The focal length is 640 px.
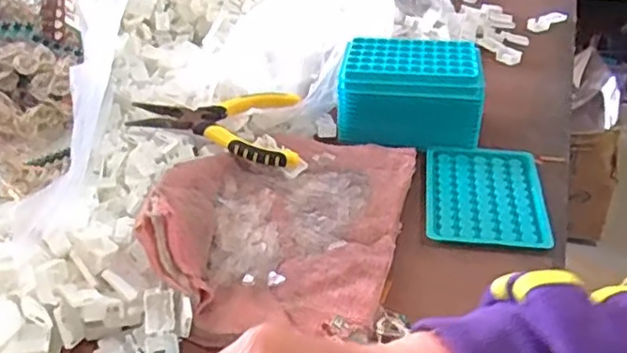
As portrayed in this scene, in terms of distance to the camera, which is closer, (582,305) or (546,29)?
(582,305)

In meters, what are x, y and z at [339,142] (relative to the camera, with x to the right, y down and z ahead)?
(0.025, -0.033, 0.617)

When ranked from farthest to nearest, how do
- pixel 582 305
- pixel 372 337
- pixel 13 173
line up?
pixel 13 173 > pixel 372 337 > pixel 582 305

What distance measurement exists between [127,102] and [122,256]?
8.99 inches

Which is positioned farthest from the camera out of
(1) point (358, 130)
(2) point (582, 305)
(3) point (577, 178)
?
(3) point (577, 178)

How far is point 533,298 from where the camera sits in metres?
0.29

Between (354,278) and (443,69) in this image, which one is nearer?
(354,278)

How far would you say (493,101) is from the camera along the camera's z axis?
674 millimetres

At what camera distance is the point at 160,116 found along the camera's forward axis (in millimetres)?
587

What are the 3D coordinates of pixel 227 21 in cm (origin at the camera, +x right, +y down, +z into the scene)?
(-10.4, -18.8, 77.5)

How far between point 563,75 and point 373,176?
309 mm

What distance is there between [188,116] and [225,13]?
0.794 ft

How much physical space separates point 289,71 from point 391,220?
22.6cm

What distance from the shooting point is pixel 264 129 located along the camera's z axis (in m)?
0.62

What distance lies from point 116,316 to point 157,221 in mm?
70

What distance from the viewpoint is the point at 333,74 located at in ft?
2.07

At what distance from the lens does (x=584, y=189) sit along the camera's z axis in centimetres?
144.5

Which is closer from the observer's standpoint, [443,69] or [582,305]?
[582,305]

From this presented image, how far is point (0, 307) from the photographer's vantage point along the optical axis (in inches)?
14.83

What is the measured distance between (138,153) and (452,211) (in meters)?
0.26

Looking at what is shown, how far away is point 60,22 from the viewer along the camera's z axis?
1.962 ft

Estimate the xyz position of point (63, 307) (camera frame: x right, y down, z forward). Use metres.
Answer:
(-0.158, 0.083, 0.404)

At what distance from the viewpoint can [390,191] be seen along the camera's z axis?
0.54 meters
